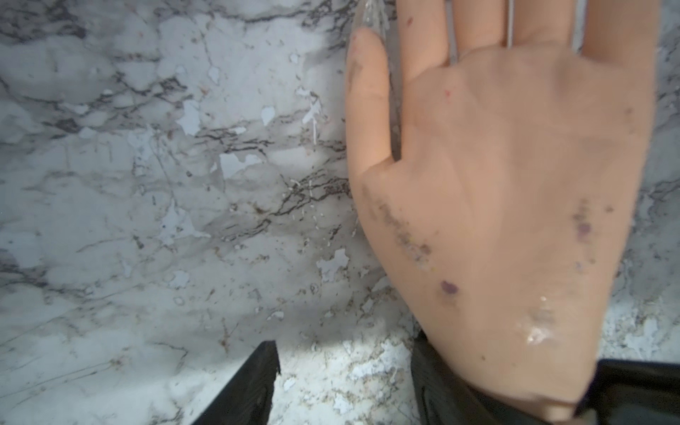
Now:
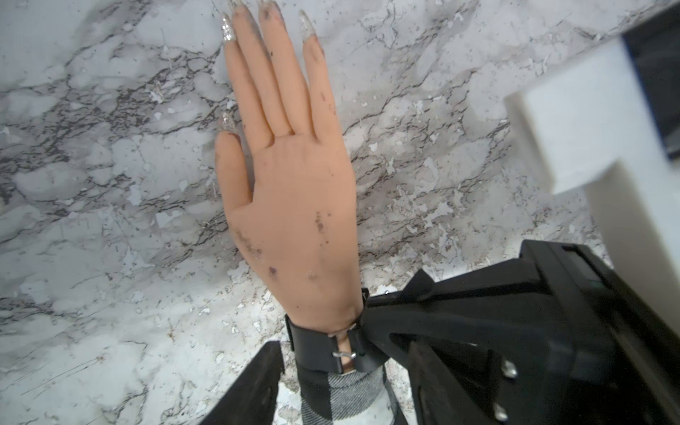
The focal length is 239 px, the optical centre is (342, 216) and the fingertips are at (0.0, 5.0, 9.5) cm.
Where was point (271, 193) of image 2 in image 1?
[460, 149]
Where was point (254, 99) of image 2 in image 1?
out of view
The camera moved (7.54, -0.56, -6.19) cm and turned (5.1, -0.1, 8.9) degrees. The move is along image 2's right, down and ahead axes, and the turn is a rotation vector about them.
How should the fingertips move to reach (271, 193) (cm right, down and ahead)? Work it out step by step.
Same point in image 1: (460, 149)
Lens distortion: small
With the camera's turn undone = (460, 149) rotated by (-5.1, 0.1, -8.9) degrees = (448, 154)
Parallax in x = 448 - 271 = 177 px
Pixels from centre = 448 - 342 = 106 px
Depth = (focal length × move right - pixels from centre × move ahead) / parallax = (239 × 7.54 - 106 × (-6.19)) / 177 = (1802.06 - (-656.14)) / 177 = 2458.2 / 177 = 13.9 cm
Right of the camera = (x - centre x) × depth / focal length = (271 - 342) × 13.9 / 239 = -4.1 cm
Down from the camera = (y - centre y) × depth / focal length = (193 - 216) × 13.9 / 239 = -1.3 cm
Offset = (right, down, depth) - fingertips = (-4.1, -1.3, 13.9) - (0.0, 5.0, 9.5) = (-4.1, -6.3, 4.4) cm
Between the fingers? no
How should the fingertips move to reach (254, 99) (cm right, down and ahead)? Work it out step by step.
Same point in image 1: out of view, so can't triangulate
Depth by eye ≈ 15.4 cm
Right of the camera ≈ -5.7 cm
Down from the camera ≈ -7.1 cm
Offset = (right, down, depth) - fingertips = (-5.7, -7.1, 15.4) - (0.0, 5.0, 9.5) = (-5.7, -12.1, 5.9) cm
Between the fingers? no
